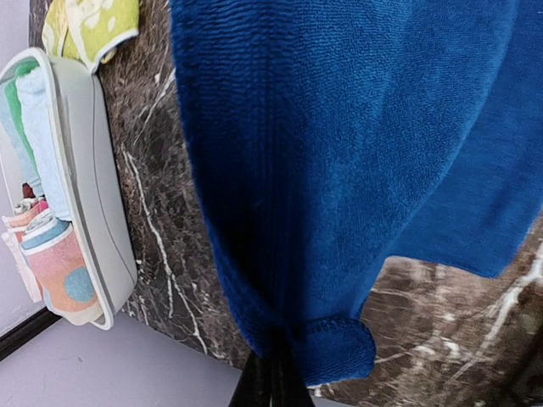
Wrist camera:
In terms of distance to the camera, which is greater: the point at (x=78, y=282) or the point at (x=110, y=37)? The point at (x=78, y=282) is more distant.
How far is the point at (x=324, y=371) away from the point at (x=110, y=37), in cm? I'd say 30 centimeters.
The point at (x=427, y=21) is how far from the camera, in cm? Around 10 centimeters.
